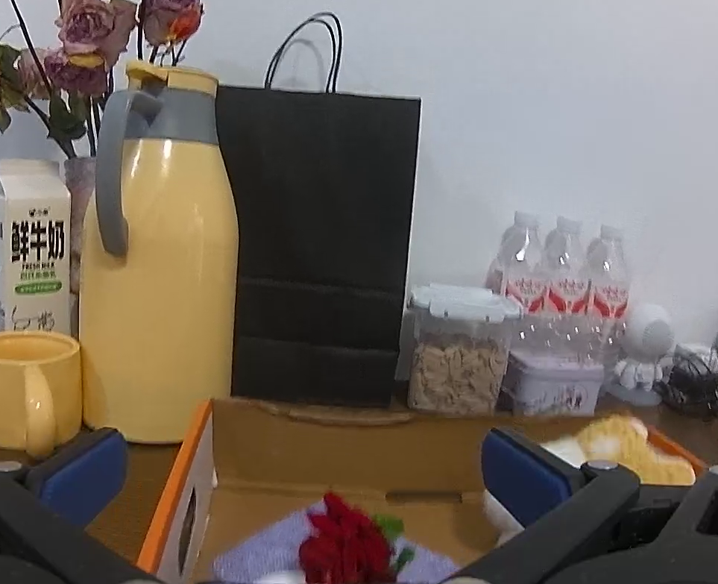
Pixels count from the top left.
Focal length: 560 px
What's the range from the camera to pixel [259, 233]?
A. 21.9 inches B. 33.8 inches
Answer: A.
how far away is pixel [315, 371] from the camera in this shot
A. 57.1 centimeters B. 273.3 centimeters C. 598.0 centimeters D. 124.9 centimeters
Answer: A.
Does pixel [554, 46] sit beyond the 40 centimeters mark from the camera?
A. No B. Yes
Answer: B.
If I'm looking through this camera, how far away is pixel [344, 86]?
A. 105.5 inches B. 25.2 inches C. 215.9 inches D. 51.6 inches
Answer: B.
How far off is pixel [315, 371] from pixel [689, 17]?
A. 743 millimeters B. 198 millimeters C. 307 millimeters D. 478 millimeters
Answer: A.
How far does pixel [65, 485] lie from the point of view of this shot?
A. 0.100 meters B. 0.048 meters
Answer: A.
